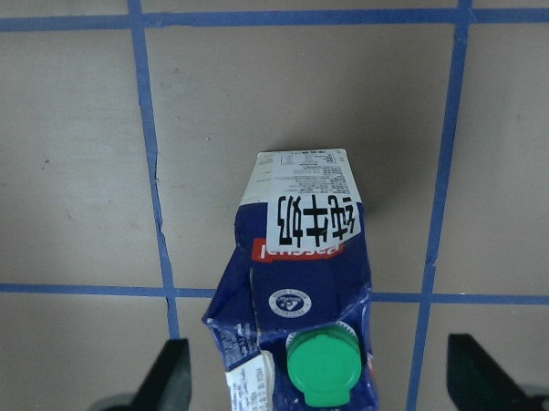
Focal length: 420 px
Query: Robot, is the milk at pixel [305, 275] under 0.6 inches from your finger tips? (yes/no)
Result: no
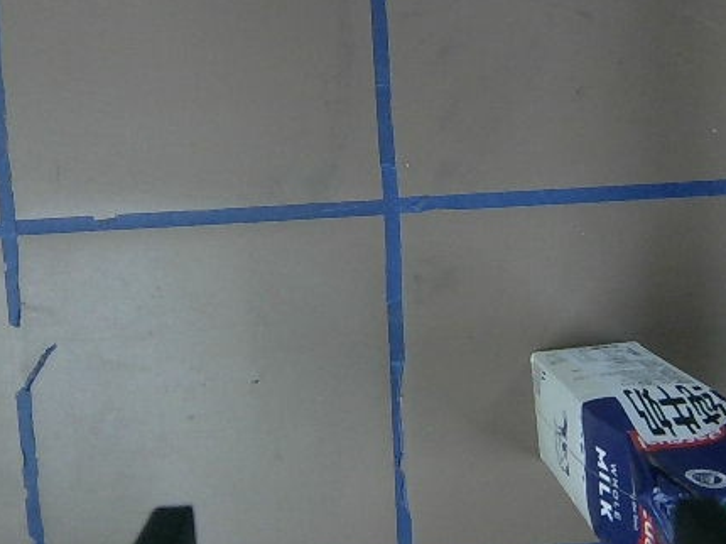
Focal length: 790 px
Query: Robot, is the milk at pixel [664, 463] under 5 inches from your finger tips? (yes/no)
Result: no
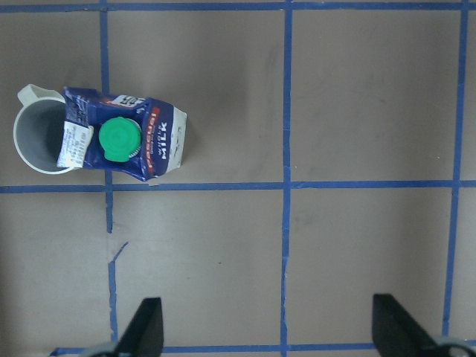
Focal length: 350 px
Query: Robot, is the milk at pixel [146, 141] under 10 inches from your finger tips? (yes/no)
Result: yes
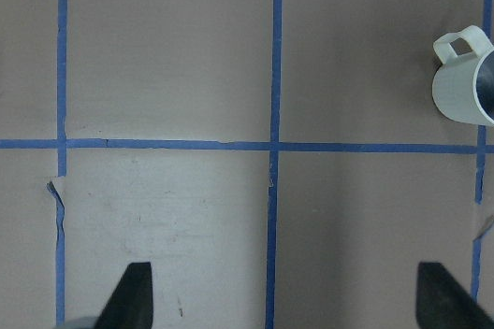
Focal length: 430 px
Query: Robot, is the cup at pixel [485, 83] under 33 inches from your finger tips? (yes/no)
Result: yes
